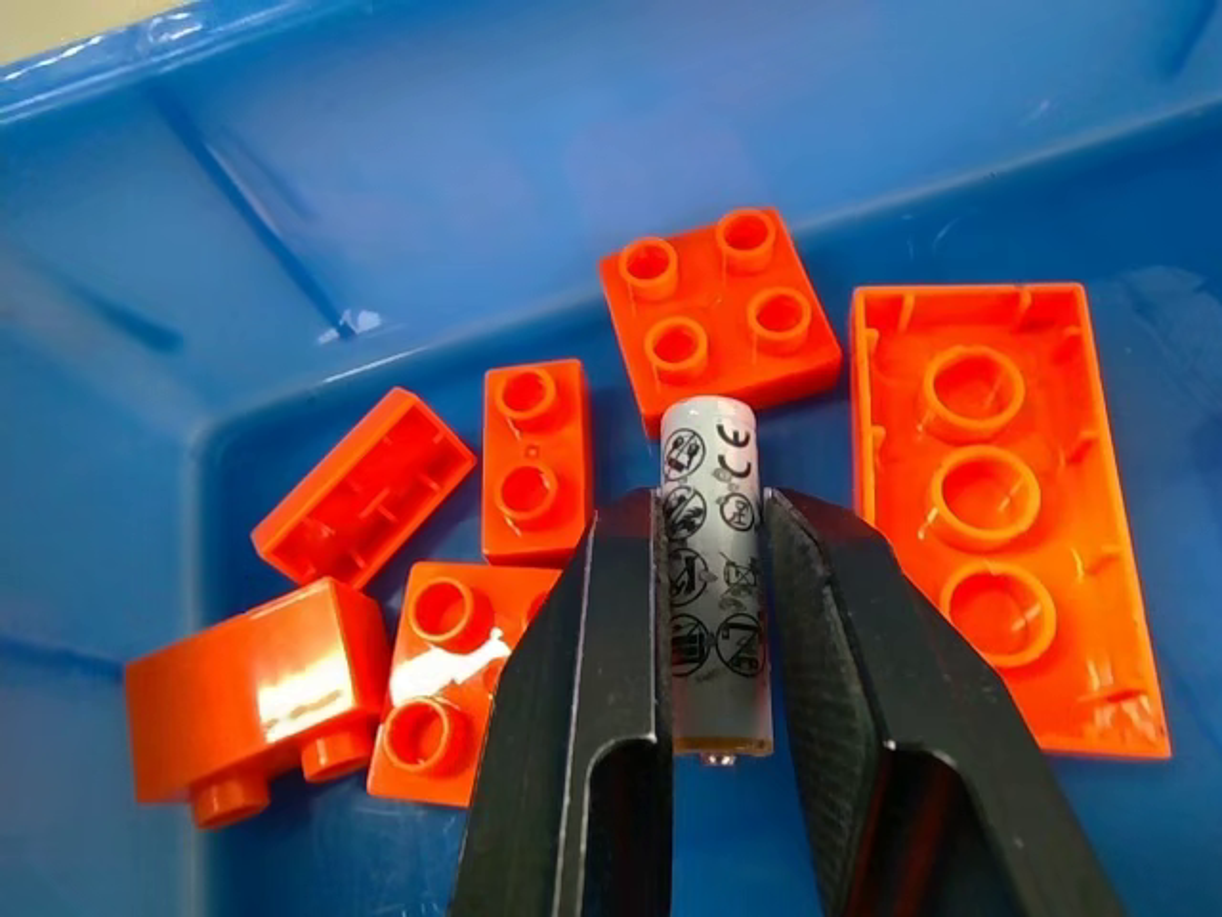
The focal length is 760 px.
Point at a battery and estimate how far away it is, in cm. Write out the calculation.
Position in the image: (711, 449)
Opposite edges: (705, 396), (725, 762)
Size in pixels = √((725 - 705)² + (762 - 396)²) = 367 px
Actual size ≈ 5.1 cm
Distance = focal length · actual size / size in pixels = 760 · 5.1 / 367 = 10.6 cm
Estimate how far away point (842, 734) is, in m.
0.064
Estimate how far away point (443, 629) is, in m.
0.110
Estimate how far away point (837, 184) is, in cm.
12.9
